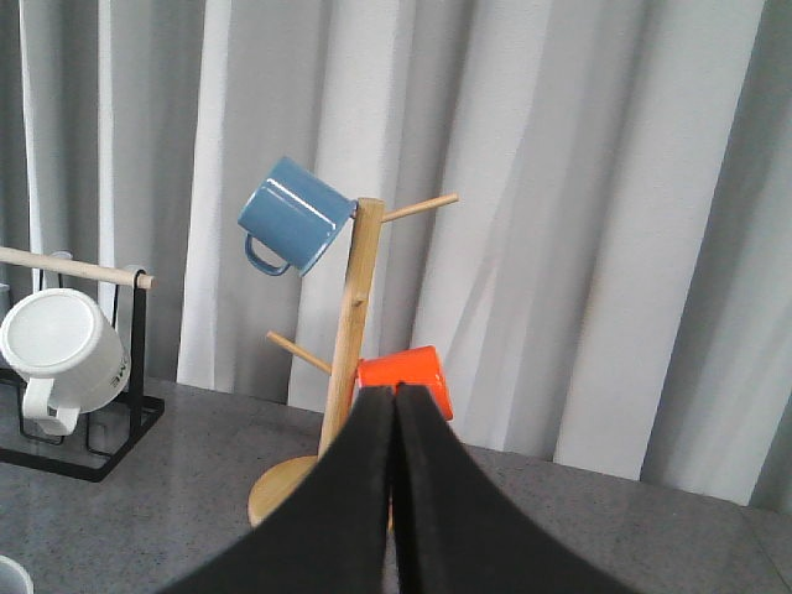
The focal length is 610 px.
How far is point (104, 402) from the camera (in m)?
0.553
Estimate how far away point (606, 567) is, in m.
0.547
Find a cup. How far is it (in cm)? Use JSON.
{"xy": [295, 213], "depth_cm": 44.5}
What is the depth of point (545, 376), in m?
0.683
